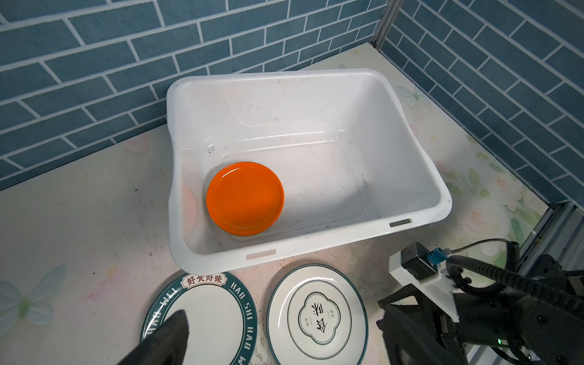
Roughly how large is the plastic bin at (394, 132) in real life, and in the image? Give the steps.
True size ≈ 41.8 cm
Opposite edges: (172, 177), (432, 161)
Size in pixels = √((432 − 172)² + (177 − 161)²) = 260 px
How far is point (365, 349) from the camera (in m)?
0.359
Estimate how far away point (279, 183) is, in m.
0.419
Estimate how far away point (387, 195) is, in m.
0.441
